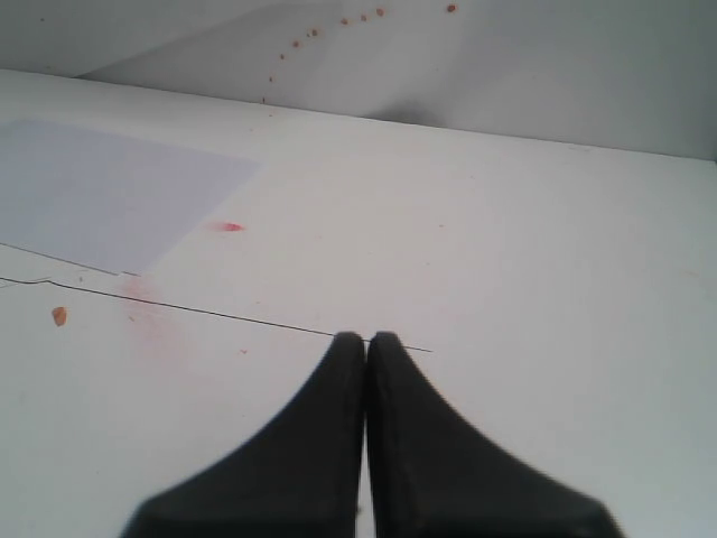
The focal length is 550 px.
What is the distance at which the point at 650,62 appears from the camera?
0.622 m

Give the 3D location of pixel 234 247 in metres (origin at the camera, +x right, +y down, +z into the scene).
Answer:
(-0.103, 0.000, 0.465)

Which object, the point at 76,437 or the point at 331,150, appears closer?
the point at 76,437

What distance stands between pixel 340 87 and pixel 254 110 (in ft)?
0.375

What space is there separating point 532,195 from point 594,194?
0.221ft

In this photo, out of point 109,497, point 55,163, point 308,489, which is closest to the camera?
point 308,489

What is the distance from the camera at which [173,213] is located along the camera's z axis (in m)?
0.503

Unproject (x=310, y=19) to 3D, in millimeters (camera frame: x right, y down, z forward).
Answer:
(-55, -270, 661)

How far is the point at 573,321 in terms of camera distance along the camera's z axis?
415mm

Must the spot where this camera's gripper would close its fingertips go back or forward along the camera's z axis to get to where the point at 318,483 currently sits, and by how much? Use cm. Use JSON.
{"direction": "back", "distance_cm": 6.0}

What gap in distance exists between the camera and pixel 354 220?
511 mm

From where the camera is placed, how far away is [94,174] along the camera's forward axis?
55.0 centimetres

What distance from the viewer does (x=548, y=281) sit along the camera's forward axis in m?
0.453

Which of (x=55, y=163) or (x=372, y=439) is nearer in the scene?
(x=372, y=439)

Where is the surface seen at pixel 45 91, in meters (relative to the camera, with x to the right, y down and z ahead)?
(-0.402, -0.200, 0.718)

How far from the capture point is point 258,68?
2.324 ft

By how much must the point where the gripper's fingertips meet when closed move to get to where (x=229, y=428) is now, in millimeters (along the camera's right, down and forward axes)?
(-75, 71, 199)

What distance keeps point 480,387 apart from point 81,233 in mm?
345

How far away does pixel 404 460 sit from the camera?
0.068 meters

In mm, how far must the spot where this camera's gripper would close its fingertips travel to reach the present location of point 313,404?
38

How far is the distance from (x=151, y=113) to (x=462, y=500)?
706mm

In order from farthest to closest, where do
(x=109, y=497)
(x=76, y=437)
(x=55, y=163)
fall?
(x=55, y=163)
(x=76, y=437)
(x=109, y=497)

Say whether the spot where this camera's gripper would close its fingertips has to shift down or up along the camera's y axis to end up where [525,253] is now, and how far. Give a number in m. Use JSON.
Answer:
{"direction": "up", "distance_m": 0.028}

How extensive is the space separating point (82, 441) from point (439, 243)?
1.013 feet

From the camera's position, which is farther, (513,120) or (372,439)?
(513,120)

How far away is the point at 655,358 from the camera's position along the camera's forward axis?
1.278ft

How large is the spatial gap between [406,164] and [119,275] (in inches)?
12.77
